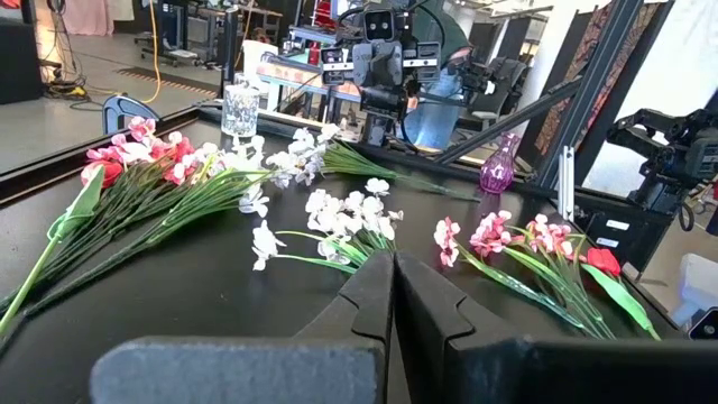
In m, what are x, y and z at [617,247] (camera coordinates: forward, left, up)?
(0.771, -0.549, -0.091)

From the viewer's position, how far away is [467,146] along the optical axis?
2.380 ft

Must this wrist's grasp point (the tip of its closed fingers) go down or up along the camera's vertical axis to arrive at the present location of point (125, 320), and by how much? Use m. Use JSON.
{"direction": "down", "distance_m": 0.065}

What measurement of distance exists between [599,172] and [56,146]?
3.94 meters

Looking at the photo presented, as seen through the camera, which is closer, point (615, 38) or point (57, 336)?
point (57, 336)

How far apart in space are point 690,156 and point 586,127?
20.2 centimetres

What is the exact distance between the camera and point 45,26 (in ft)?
12.52

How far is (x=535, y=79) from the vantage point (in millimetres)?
3949

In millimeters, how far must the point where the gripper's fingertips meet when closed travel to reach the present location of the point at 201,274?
267

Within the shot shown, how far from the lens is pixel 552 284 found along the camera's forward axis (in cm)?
41.5

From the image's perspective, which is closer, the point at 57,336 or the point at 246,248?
the point at 57,336

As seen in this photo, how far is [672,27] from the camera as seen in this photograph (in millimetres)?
2454

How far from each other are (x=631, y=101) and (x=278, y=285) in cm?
325.0

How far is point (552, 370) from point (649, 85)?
3.34m

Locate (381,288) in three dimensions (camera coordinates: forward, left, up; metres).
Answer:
(0.077, -0.004, -0.018)

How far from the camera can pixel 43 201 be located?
0.37 metres

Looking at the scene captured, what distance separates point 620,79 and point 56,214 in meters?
3.51

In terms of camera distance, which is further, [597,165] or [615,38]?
[597,165]

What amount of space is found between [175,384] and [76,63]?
5572mm

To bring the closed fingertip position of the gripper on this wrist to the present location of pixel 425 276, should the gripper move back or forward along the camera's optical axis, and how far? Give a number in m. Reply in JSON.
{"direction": "back", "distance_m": 0.025}

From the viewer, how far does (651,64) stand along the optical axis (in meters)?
2.57

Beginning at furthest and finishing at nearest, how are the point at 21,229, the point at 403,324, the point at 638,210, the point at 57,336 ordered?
the point at 638,210 > the point at 21,229 > the point at 57,336 > the point at 403,324

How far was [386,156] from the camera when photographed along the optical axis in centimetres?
72.9

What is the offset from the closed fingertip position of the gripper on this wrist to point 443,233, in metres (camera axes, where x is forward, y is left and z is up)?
(0.356, -0.095, -0.018)

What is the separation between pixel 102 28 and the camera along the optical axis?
5.35 m

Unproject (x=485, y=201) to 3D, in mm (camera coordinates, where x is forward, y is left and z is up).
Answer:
(644, -220, 7)

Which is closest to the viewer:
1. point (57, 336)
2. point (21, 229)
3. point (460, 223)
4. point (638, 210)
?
point (57, 336)
